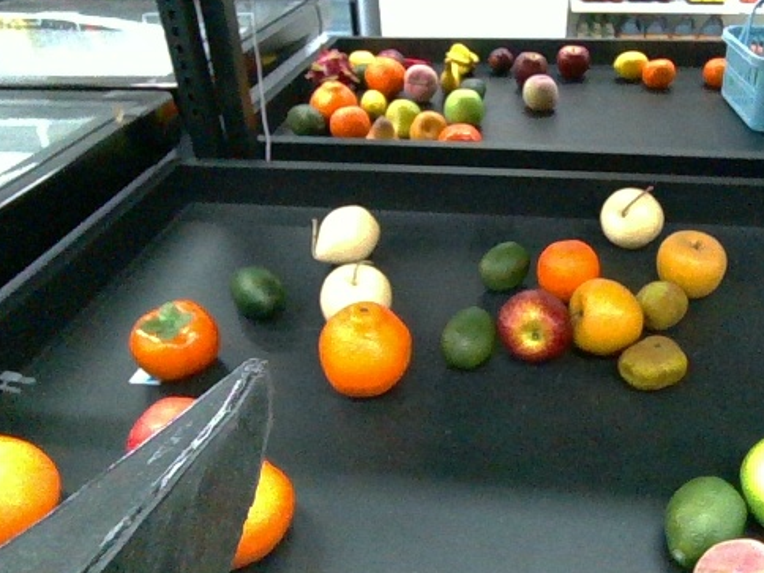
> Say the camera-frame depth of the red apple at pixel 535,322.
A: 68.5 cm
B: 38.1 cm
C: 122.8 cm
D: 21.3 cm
A
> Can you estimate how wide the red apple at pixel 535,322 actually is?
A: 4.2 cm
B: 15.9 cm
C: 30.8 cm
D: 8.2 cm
D
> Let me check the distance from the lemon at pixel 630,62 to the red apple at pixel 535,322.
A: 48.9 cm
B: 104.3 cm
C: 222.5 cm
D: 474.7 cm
B
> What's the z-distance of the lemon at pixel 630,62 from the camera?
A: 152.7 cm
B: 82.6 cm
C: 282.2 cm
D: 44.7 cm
A
